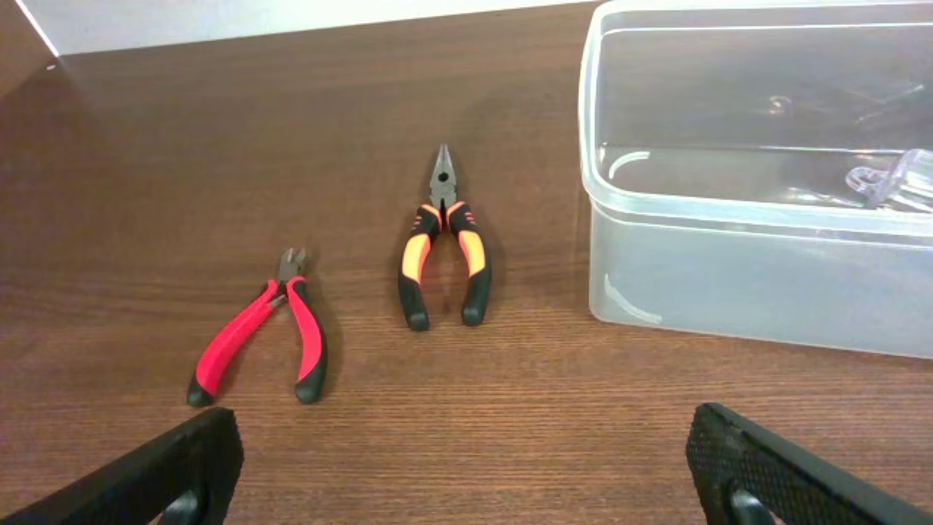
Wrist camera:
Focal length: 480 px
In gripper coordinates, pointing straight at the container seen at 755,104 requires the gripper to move up.
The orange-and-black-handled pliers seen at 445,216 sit 0.226 meters from the gripper's fingertips.
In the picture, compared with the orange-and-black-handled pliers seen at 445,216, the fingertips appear lower.
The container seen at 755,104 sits 0.330 meters from the gripper's fingertips.
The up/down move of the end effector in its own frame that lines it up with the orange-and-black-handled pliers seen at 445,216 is 0.037 meters down.
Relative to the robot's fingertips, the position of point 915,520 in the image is lower.
